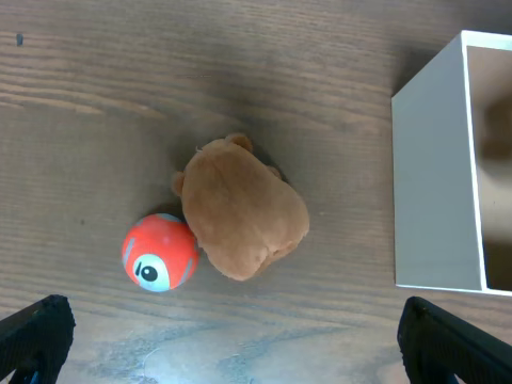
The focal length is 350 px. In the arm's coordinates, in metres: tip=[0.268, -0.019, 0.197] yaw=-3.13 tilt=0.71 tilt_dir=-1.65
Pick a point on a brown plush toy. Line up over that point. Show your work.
Brown plush toy: at (245, 213)
Where the gripper would land: (210, 292)
Offset right in the image ≈ 0.021 m
Offset up in the image ≈ 0.053 m
Image right, in the arm's axes = (cos(yaw), sin(yaw)) = (cos(-3.13), sin(-3.13)) = (-1.000, -0.012)
Image up, in the arm's axes = (-sin(yaw), cos(yaw)) = (0.012, -1.000)
Move = offset right × image right + offset up × image up = 0.021 × (-1.000, -0.012) + 0.053 × (0.012, -1.000) = (-0.020, -0.053) m
Target = tip + move = (0.268, -0.019) + (-0.020, -0.053) = (0.248, -0.072) m
Distance to move = √((-0.020)² + (-0.053)²) = 0.057 m
Lined up before moving (within 0.02 m)? 0.057 ≥ 0.02, so no
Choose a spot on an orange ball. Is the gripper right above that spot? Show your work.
Orange ball: at (160, 255)
Where the gripper would land: (210, 292)
Offset right in the image ≈ -0.037 m
Offset up in the image ≈ 0.026 m
Image right, in the arm's axes = (cos(yaw), sin(yaw)) = (cos(-3.13), sin(-3.13)) = (-1.000, -0.012)
Image up, in the arm's axes = (-sin(yaw), cos(yaw)) = (0.012, -1.000)
Move = offset right × image right + offset up × image up = -0.037 × (-1.000, -0.012) + 0.026 × (0.012, -1.000) = (0.037, -0.026) m
Target = tip + move = (0.268, -0.019) + (0.037, -0.026) = (0.305, -0.045) m
Distance to move = √(0.037² + (-0.026)²) = 0.045 m
Lined up (within 0.02 m)? 0.045 ≥ 0.02, so no
